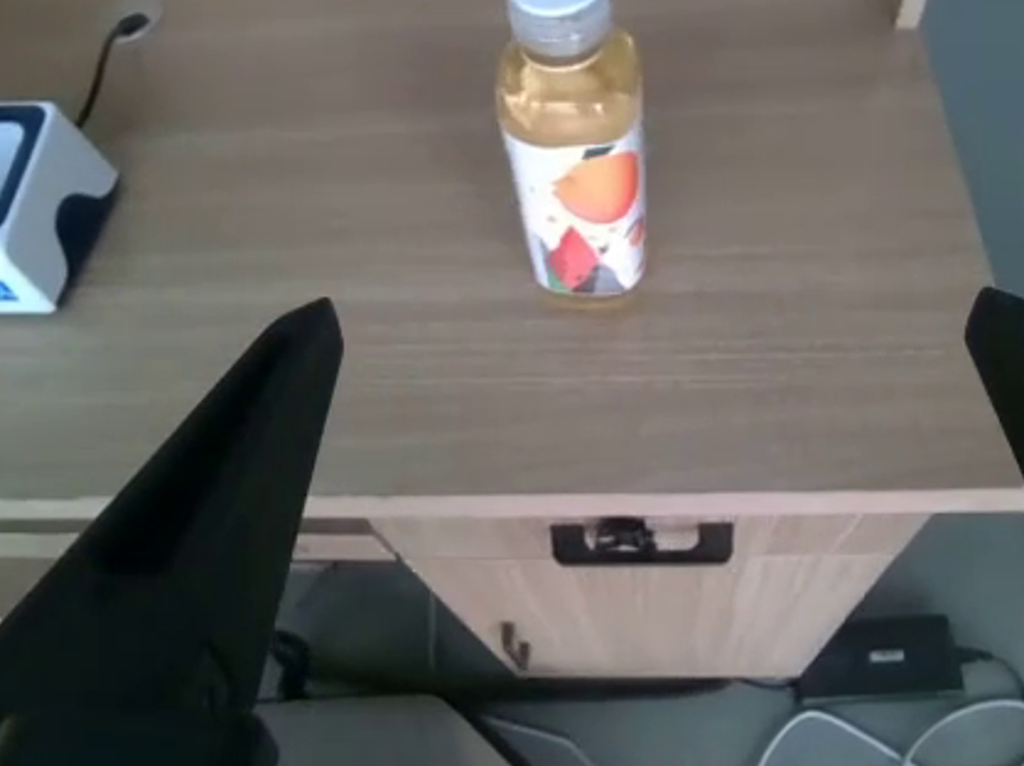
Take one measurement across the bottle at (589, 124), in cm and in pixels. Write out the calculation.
True span ≈ 5.8 cm
Edges: (503, 128), (640, 122)
Apparent span = √((640 - 503)² + (128 - 122)²) = 137 px
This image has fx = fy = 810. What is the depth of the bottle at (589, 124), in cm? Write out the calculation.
Depth = focal length · true span / apparent span = 810 · 5.8 / 137 = 34.3 cm
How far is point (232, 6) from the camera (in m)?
0.614
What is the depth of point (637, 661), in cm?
84.5
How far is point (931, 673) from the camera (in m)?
0.961
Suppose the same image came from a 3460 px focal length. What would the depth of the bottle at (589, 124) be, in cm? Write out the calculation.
Depth = focal length · true span / apparent span = 3460 · 5.8 / 137 = 146.5 cm
